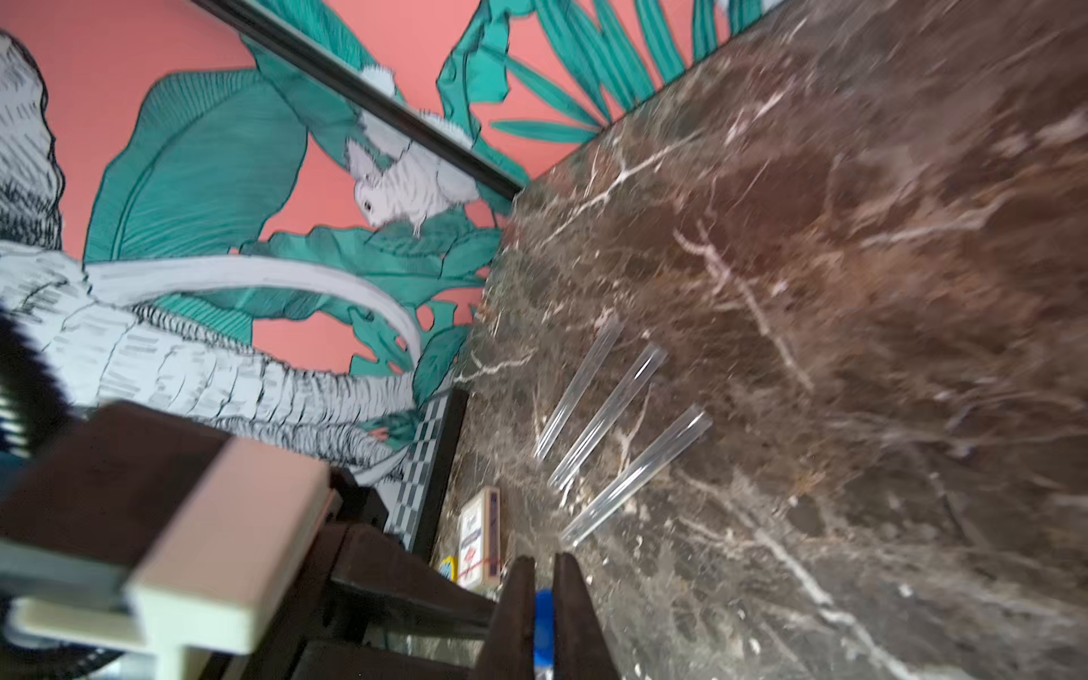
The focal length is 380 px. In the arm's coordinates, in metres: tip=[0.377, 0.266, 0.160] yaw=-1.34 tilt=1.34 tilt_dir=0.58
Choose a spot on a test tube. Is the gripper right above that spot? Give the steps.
Test tube: pixel (693, 423)
Spot straight below the gripper: (825, 619)
Error right in the image ≈ -0.030 m
Error up in the image ≈ 0.096 m
Image right, in the arm's axes = (cos(yaw), sin(yaw)) = (cos(-1.34), sin(-1.34)) = (0.229, -0.973)
Image up, in the arm's axes = (-sin(yaw), cos(yaw)) = (0.973, 0.229)
Move = error right × image right + error up × image up = -0.030 × (0.229, -0.973) + 0.096 × (0.973, 0.229) = (0.087, 0.051) m
New position = tip + move = (0.377, 0.266) + (0.087, 0.051) = (0.464, 0.317) m
Distance to move = √(0.087² + 0.051²) = 0.101 m
Lined up (within 0.02 m)? 0.101 ≥ 0.02, so no
